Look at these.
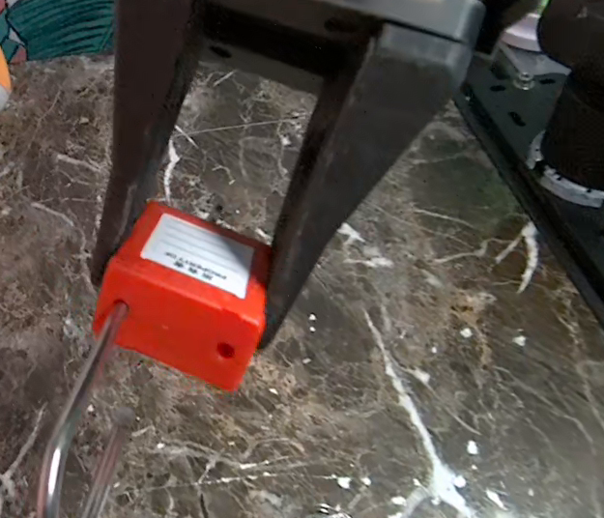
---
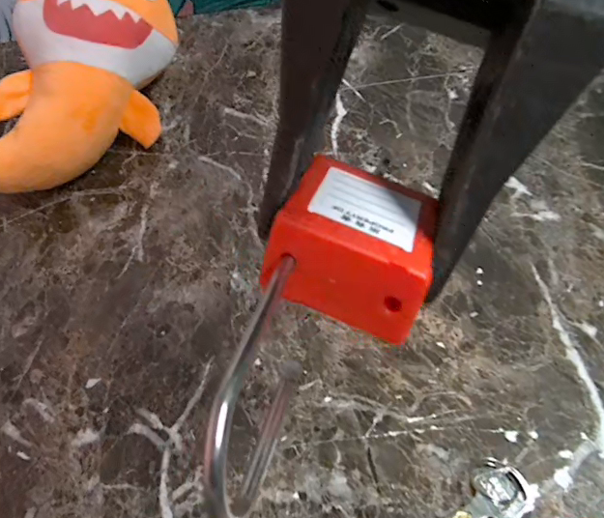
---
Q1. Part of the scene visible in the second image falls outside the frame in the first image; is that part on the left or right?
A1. left

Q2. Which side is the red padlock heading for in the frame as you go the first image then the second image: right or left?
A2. right

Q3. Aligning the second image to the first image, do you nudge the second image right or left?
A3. left

